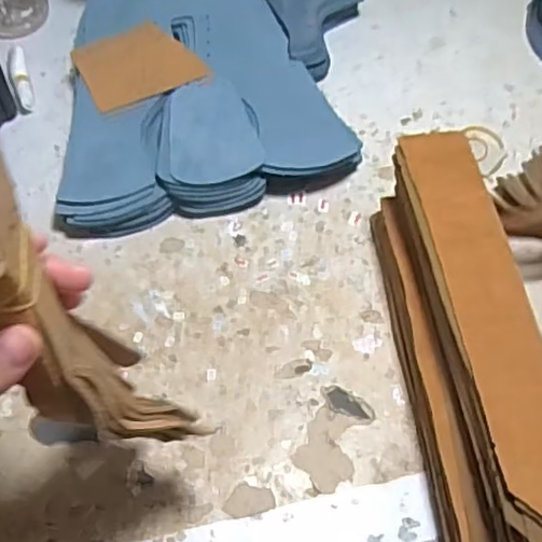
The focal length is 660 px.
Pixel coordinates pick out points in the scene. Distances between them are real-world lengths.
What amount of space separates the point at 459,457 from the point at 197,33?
0.374 m

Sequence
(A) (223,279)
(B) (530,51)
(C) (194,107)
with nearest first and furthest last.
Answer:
(A) (223,279) → (C) (194,107) → (B) (530,51)

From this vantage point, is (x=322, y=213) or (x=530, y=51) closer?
(x=322, y=213)

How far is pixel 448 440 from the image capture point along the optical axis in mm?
353

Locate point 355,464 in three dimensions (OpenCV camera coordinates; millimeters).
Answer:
(50, 114, 381)

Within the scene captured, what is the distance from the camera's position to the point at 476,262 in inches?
14.48

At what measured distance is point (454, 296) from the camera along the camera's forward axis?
358 mm

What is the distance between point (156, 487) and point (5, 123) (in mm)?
317

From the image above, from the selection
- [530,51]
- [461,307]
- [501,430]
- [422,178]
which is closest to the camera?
[501,430]

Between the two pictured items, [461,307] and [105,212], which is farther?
[105,212]

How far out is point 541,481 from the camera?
0.303 metres

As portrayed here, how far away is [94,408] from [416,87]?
15.57 inches

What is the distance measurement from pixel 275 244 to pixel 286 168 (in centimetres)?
5.1

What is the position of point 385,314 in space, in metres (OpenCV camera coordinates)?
(0.074, 0.029, 0.439)

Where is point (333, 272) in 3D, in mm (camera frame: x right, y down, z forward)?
(41, 2, 456)

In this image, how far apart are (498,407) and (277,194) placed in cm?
23.4

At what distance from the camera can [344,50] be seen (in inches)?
22.45

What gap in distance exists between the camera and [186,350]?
1.387 ft

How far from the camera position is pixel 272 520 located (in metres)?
0.363

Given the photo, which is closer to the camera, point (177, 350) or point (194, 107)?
point (177, 350)

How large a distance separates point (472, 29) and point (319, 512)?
410mm

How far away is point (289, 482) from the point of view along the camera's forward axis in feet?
1.234

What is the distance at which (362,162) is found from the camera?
0.507 m
